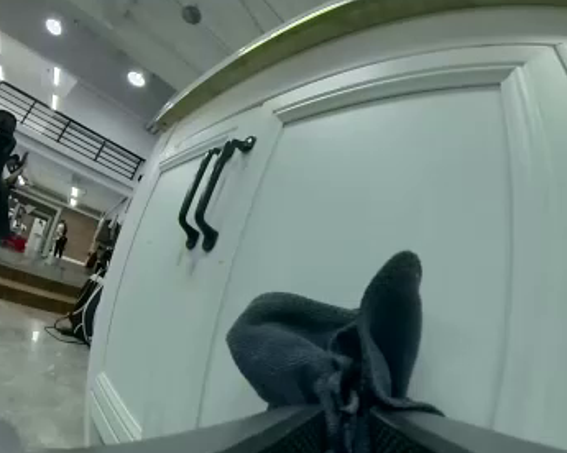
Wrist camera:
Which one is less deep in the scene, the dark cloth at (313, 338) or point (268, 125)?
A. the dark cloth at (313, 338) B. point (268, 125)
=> A
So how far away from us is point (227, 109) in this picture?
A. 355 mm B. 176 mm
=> A
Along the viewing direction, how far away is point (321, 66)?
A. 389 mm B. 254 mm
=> B
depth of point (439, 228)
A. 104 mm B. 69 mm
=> A
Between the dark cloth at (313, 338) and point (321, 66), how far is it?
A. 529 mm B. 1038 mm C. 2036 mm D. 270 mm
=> D
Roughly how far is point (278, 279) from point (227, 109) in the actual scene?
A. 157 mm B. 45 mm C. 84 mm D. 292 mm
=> D
